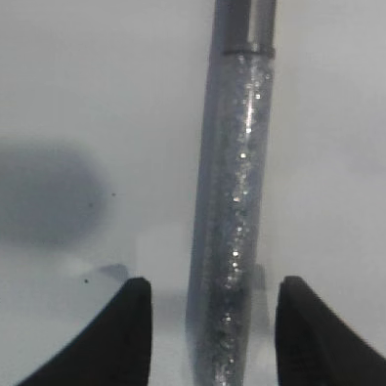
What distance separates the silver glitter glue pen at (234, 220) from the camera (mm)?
130 mm.
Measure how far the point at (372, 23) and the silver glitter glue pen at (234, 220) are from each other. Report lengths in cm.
6.5 cm.
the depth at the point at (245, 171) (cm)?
13.0 cm.
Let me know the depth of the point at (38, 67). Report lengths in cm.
13.9 cm.
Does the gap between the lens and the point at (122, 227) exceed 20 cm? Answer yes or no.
No.
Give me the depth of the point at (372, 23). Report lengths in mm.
128 mm.
